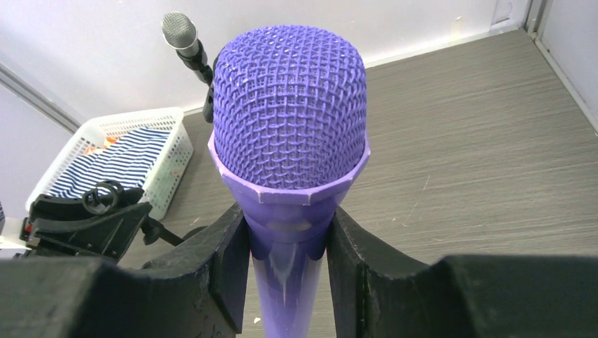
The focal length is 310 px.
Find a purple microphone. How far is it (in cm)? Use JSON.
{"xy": [289, 147], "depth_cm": 7.8}
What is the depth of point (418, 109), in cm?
56.1
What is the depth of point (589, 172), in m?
0.41
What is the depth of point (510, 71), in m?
0.54
